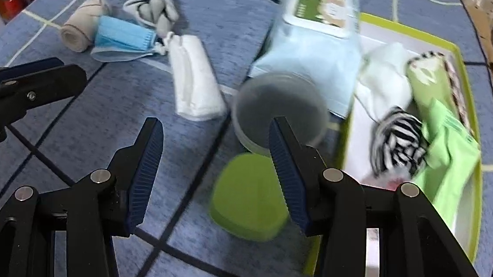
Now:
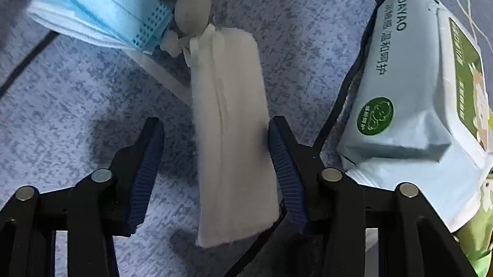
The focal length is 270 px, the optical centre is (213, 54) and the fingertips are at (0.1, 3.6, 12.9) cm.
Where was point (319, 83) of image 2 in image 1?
[241, 49]
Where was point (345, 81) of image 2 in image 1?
[259, 46]
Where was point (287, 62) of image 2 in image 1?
[220, 45]
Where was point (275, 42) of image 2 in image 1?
[214, 40]
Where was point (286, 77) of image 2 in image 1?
[220, 51]
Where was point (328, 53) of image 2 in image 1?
[244, 36]
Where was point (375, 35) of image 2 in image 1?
[276, 20]
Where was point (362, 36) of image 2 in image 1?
[269, 23]
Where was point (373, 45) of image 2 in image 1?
[272, 23]
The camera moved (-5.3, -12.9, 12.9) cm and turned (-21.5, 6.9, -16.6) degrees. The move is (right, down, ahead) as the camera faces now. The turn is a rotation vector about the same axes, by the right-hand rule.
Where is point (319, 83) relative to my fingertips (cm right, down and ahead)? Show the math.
In image 1: (241, 49)
Lens distortion: small
Corrected for the turn = (241, 49) rotated by (21.5, -6.9, 16.6) degrees = (225, -52)
Shift in y = -52 − 83 = -135 px
Pixels from centre = -52 − 54 = -106 px
Depth = (focal length × move down − pixels from centre × move ahead) ÷ shift = (270 × (-12.9) − (-106) × 12.9) ÷ (-135) = (-3483 − (-1367.4)) ÷ (-135) = -2115.6 ÷ (-135) = 15.7 cm
Right of the camera ≈ 6.5 cm
Down from the camera ≈ 1.8 cm
Offset = (right, down, depth) − fingertips = (6.5, 1.8, 15.7) − (0.1, 3.6, 12.9) = (6.4, -1.8, 2.8) cm
Between the fingers? no
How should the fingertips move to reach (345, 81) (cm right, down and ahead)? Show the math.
In image 1: (259, 46)
Lens distortion: large, but it has little effect on this depth
Corrected for the turn = (259, 46) rotated by (21.5, -6.9, 16.6) degrees = (244, -49)
Shift in y = -49 − 81 = -130 px
Pixels from centre = -49 − 54 = -103 px
Depth = (focal length × move down − pixels from centre × move ahead) ÷ shift = (270 × (-12.9) − (-103) × 12.9) ÷ (-130) = (-3483 − (-1328.7)) ÷ (-130) = -2154.3 ÷ (-130) = 16.6 cm
Right of the camera ≈ 8.9 cm
Down from the camera ≈ 1.8 cm
Offset = (right, down, depth) − fingertips = (8.9, 1.8, 16.6) − (0.1, 3.6, 12.9) = (8.8, -1.8, 3.7) cm
Between the fingers? no
